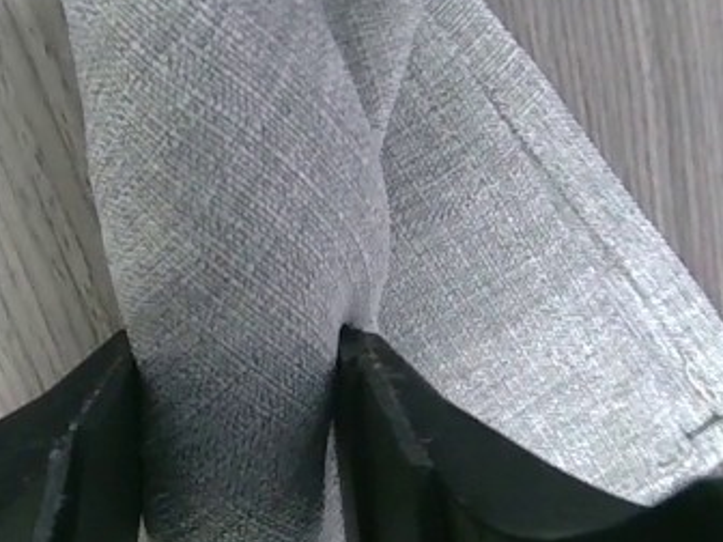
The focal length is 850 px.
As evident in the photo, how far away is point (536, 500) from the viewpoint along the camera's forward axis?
7.6 centimetres

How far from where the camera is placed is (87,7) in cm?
11.1

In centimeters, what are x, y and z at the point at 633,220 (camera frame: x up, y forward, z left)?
(1.0, 16.7, -5.1)

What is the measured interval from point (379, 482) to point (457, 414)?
0.49 inches

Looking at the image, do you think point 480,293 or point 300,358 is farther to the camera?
point 480,293

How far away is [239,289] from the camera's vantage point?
12.0 cm

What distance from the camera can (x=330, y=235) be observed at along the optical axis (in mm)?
126

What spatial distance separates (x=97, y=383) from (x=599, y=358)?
0.105 meters

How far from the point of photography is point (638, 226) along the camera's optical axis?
167 mm

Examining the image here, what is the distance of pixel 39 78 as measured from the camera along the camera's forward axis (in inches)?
5.05

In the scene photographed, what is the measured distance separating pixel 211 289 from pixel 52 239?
0.036 metres

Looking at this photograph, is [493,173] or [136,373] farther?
[493,173]

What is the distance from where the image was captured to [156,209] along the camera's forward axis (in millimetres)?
117

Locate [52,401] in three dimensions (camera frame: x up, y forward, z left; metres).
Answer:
(-0.016, 0.102, 0.039)

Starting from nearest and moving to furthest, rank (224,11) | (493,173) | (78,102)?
(224,11) → (78,102) → (493,173)

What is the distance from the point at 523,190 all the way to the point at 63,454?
0.100 meters

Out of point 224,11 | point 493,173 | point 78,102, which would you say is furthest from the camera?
point 493,173

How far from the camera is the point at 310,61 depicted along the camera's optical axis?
0.120 m

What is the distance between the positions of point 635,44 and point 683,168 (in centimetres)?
2.7

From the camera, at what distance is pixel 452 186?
0.154 meters

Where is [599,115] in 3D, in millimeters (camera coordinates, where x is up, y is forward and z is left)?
(28, 158, -43)

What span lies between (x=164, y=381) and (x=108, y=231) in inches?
0.94

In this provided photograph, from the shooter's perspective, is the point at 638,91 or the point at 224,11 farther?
the point at 638,91
